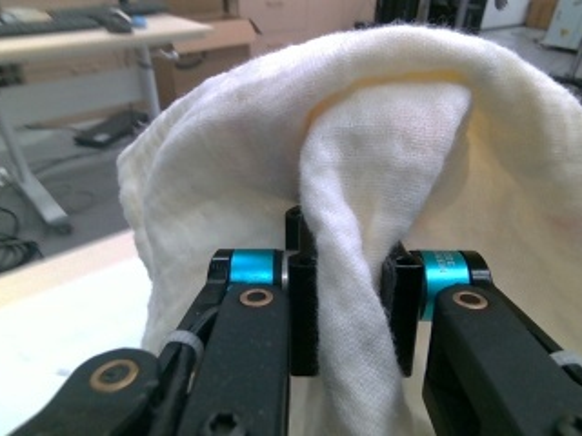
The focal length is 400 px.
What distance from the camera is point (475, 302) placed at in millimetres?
73

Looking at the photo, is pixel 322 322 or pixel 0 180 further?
pixel 0 180

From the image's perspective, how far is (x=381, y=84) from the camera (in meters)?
0.087

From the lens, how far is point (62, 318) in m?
0.324

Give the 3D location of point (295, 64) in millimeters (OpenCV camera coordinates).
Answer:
(1, -35, 91)

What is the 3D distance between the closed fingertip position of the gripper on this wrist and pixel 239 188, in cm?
3.2

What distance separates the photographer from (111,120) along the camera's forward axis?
222.7 cm

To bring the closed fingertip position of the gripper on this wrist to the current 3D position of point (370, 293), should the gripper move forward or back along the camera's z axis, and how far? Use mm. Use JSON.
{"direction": "back", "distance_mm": 34}

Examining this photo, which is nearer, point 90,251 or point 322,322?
point 322,322

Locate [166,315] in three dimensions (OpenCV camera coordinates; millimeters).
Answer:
(-42, 33, 135)

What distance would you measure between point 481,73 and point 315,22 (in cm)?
317.5

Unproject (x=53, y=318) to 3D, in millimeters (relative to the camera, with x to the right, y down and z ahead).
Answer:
(-193, 82, 323)

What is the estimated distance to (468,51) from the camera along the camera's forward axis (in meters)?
0.083

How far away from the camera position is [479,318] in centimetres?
6.6

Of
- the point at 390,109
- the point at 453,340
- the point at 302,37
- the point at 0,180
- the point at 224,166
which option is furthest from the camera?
the point at 302,37

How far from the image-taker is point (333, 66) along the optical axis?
8.7 cm

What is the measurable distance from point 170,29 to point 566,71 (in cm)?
331.7

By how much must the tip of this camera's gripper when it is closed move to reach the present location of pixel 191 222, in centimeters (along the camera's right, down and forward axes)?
(-4.5, -0.6, 1.8)

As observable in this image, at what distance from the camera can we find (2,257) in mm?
1346

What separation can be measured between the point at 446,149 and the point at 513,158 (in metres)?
0.020

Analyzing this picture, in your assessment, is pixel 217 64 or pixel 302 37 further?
pixel 302 37

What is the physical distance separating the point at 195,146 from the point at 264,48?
9.570 ft

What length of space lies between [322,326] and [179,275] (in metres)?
0.070

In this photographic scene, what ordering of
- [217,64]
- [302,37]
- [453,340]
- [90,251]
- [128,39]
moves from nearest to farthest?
1. [453,340]
2. [90,251]
3. [128,39]
4. [217,64]
5. [302,37]

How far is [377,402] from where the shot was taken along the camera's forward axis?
0.249 ft

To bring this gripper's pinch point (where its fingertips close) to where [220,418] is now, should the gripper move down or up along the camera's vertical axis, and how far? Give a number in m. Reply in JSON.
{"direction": "down", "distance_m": 0.017}
